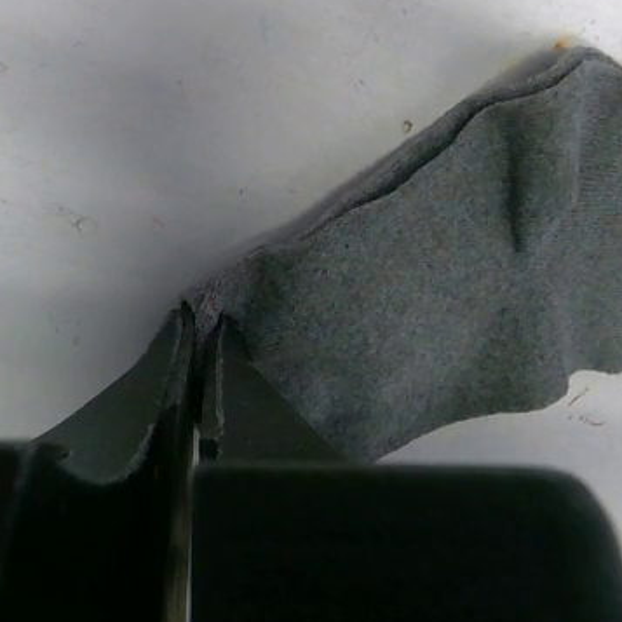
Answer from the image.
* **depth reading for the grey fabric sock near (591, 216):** 0.179 m
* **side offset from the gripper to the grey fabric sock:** 0.100 m to the right
